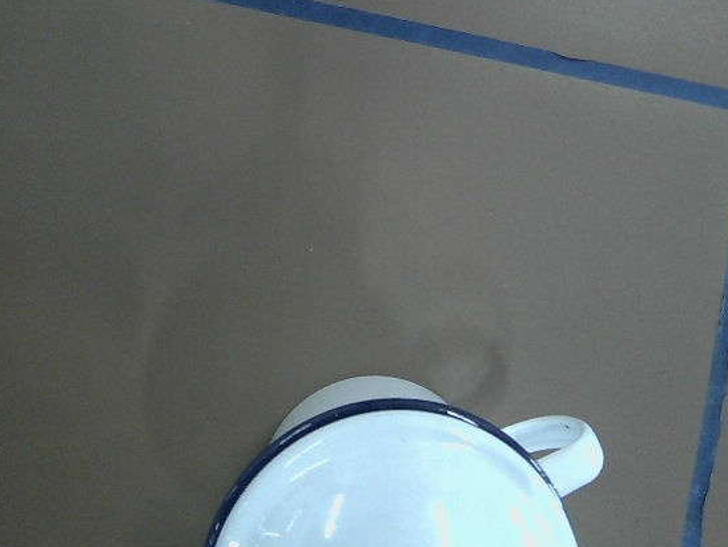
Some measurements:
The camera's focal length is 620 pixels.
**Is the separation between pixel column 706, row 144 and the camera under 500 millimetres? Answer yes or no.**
yes

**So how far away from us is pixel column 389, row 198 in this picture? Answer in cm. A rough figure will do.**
28

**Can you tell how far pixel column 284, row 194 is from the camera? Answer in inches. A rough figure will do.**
11

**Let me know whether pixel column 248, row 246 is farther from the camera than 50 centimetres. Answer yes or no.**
no

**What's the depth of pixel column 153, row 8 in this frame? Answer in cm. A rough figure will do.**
28

